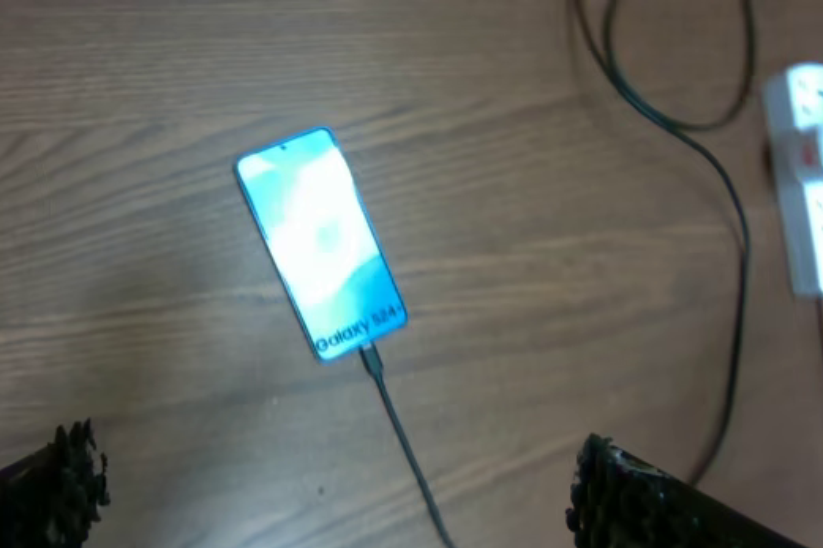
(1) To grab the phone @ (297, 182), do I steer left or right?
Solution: Left.
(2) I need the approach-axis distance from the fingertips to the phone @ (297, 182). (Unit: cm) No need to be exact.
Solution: 29 centimetres.
